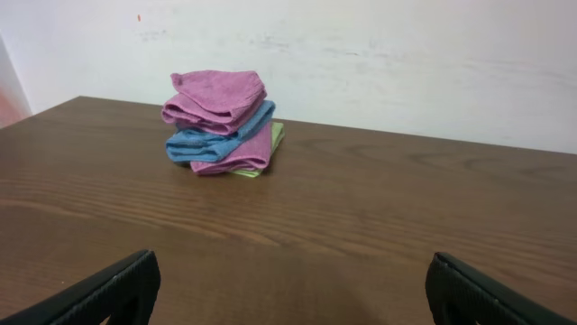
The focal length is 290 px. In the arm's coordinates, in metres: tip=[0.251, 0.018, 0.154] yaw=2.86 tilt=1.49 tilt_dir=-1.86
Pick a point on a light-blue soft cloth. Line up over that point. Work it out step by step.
Light-blue soft cloth: pixel (195, 144)
Going straight down, the gripper lands: below the image
Offset right in the image ≈ -0.123 m
Offset up in the image ≈ 0.295 m
Image right, in the arm's axes = (cos(yaw), sin(yaw)) = (cos(2.86), sin(2.86)) = (-0.961, 0.278)
Image up, in the arm's axes = (-sin(yaw), cos(yaw)) = (-0.278, -0.961)
Move = offset right × image right + offset up × image up = -0.123 × (-0.961, 0.278) + 0.295 × (-0.278, -0.961) = (0.036, -0.318) m
Goal = tip + move = (0.251, 0.018) + (0.036, -0.318) = (0.287, -0.300) m
Distance to move = √(0.036² + (-0.318)²) = 0.320 m
Lined up to begin with (within 0.02 m)? 0.320 ≥ 0.02, so no
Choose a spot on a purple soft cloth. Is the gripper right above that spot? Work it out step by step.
Purple soft cloth: pixel (249, 158)
Going straight down, the gripper lands: below the image
Offset right in the image ≈ -0.048 m
Offset up in the image ≈ 0.290 m
Image right, in the arm's axes = (cos(yaw), sin(yaw)) = (cos(2.86), sin(2.86)) = (-0.961, 0.278)
Image up, in the arm's axes = (-sin(yaw), cos(yaw)) = (-0.278, -0.961)
Move = offset right × image right + offset up × image up = -0.048 × (-0.961, 0.278) + 0.290 × (-0.278, -0.961) = (-0.034, -0.292) m
Goal = tip + move = (0.251, 0.018) + (-0.034, -0.292) = (0.217, -0.274) m
Distance to move = √((-0.034)² + (-0.292)²) = 0.294 m
Lined up (within 0.02 m)? 0.294 ≥ 0.02, so no
